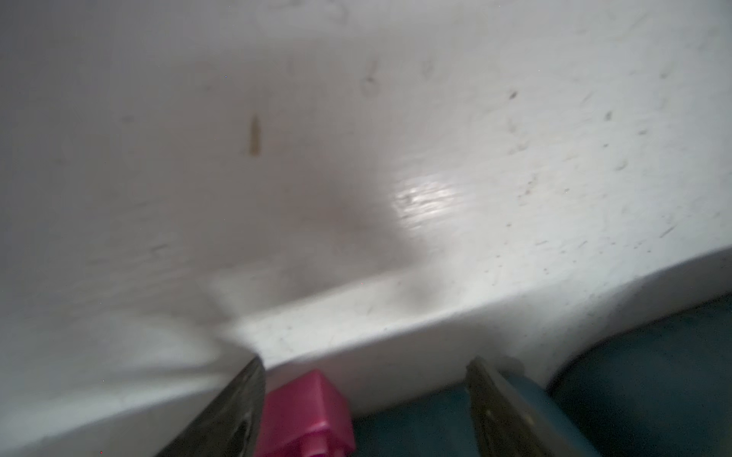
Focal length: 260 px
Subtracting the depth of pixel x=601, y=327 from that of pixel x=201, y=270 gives -9 centimeters.
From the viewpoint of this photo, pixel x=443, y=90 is 6 centimeters away.
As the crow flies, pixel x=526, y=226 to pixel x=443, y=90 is 6 centimeters.
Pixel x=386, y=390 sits 13 centimeters from the camera.
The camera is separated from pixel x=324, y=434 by 9 centimeters.
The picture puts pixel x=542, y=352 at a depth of 16 centimeters.
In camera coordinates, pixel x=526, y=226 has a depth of 10 centimeters.
